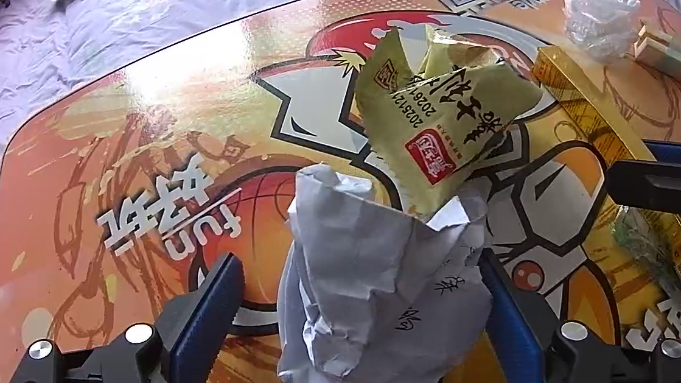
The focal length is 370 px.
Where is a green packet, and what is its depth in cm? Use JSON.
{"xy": [428, 120], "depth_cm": 11.3}
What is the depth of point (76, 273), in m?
0.119
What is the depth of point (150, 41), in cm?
62.2
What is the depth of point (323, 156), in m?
0.152
